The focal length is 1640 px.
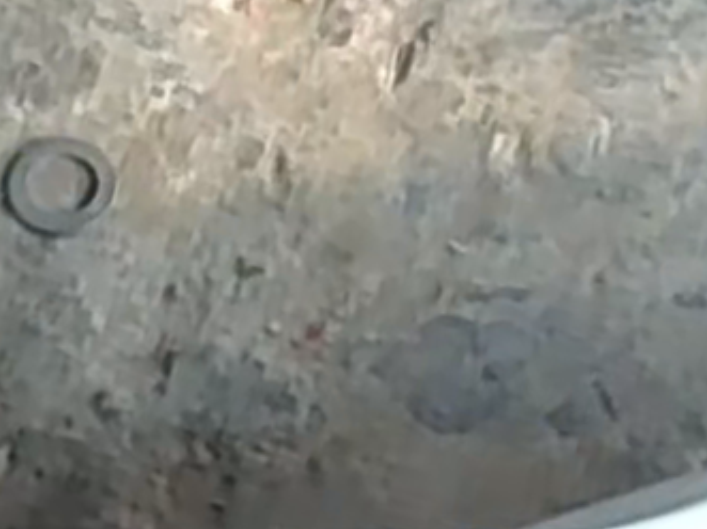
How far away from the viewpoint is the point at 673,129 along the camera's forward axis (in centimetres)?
69.4

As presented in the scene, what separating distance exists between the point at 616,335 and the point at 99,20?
0.270m

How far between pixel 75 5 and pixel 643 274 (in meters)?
0.279

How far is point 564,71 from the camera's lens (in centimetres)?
70.7

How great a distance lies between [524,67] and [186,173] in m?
0.153

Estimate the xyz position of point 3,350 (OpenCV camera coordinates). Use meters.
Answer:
(-0.139, 0.034, 0.666)

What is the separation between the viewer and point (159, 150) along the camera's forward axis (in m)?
0.705

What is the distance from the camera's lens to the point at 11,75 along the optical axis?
28.32 inches

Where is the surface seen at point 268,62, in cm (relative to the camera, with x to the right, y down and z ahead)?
(-3.8, -8.9, 72.5)

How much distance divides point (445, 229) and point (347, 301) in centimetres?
5.1

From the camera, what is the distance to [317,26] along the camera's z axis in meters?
0.737

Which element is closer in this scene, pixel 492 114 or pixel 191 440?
pixel 191 440

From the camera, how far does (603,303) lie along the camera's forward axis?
653 mm

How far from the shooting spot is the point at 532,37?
0.717 m

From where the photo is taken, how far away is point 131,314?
670mm

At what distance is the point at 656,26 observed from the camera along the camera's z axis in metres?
0.718

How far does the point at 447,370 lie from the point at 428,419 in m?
0.021

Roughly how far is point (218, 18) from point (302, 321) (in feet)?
0.523

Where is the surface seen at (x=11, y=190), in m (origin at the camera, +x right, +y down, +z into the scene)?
(-0.143, -0.031, 0.699)
